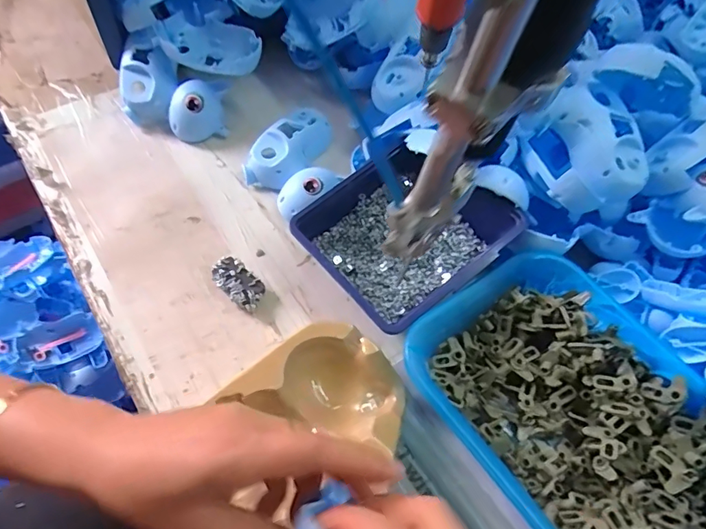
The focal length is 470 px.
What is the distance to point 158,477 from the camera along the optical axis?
0.213m

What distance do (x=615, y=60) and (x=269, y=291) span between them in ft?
1.187

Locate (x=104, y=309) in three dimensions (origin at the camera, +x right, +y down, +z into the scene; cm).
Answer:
(-23.2, 4.1, 41.6)

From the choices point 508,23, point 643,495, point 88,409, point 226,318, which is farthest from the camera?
point 226,318

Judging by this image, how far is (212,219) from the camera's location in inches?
18.98

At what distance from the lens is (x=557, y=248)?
0.433 metres

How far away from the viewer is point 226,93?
1.796 feet

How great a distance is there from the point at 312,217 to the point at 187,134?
21.2 centimetres

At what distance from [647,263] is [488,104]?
37.5 centimetres

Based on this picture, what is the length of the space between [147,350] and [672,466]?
16.24 inches

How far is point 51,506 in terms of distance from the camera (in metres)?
0.394

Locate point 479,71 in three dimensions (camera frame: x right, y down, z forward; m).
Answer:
(0.041, -0.063, 0.163)

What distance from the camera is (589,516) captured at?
34.8 centimetres

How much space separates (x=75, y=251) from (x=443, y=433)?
38.4cm

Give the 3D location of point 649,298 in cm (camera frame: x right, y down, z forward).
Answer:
(25.2, 3.0, 43.6)

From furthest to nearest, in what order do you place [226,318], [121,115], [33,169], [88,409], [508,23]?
[121,115], [33,169], [226,318], [88,409], [508,23]

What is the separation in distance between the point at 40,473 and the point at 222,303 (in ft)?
0.737

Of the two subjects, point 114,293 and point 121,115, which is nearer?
point 114,293

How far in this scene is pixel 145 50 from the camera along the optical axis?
52.9 cm

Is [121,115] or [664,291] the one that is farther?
[121,115]

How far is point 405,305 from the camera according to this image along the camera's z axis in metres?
0.427

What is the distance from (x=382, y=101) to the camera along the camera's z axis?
522 millimetres

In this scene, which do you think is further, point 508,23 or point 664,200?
point 664,200
